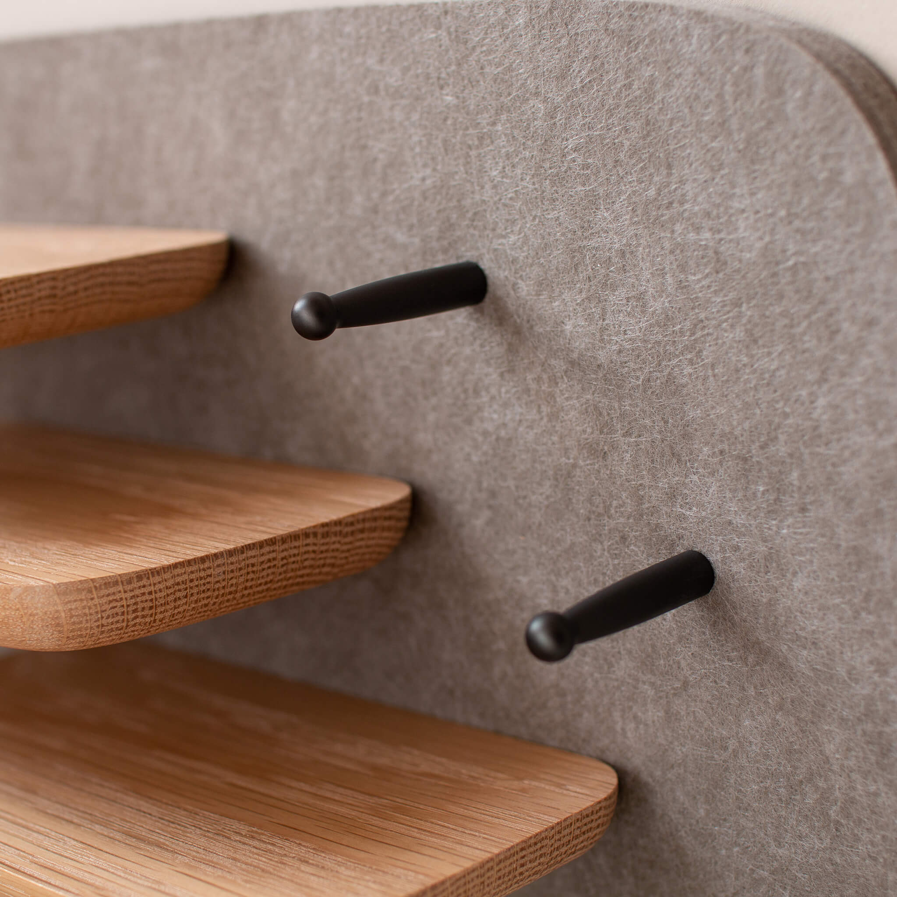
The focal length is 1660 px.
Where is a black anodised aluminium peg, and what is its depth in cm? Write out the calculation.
Location: (389, 300)
Endpoints: (292, 321), (484, 280)
Span in pixels = √((484 - 292)² + (321 - 280)²) = 196 px
Real span ≈ 5.0 cm
Depth = focal length · real span / span in pixels = 1660 · 5.0 / 196 = 42.3 cm
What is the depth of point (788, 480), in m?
0.400
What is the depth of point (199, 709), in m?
0.518
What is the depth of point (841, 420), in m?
0.388
